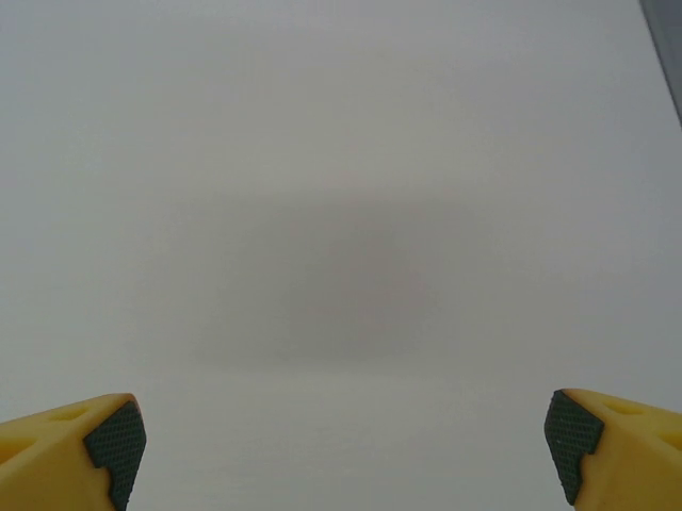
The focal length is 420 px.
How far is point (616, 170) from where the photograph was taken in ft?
0.904

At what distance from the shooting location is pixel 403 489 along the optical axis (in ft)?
0.619

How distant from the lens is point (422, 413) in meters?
0.202

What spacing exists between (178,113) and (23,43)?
9.5 centimetres

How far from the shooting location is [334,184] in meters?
0.236

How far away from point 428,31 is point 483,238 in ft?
0.517

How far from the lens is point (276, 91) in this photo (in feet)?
0.825

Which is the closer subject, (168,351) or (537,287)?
(168,351)

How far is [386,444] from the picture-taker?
194 mm

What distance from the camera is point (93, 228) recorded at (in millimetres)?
205

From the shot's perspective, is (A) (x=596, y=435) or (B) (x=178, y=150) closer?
(A) (x=596, y=435)

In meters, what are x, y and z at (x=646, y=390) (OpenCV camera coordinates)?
(0.166, 0.074, 0.226)

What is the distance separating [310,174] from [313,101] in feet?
0.167

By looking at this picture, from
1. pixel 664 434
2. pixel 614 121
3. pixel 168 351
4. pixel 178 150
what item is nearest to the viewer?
pixel 664 434

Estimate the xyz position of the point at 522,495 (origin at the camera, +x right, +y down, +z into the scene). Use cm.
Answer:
(8.5, 11.5, 19.6)

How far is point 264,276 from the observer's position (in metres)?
0.212

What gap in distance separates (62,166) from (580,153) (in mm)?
311

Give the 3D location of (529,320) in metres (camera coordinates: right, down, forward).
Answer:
(0.102, 0.036, 0.228)

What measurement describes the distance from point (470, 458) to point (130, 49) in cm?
29.2

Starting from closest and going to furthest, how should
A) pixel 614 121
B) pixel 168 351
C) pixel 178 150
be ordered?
pixel 168 351
pixel 178 150
pixel 614 121

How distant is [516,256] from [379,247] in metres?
0.081

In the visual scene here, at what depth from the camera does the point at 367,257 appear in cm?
22.5

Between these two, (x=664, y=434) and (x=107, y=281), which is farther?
(x=107, y=281)
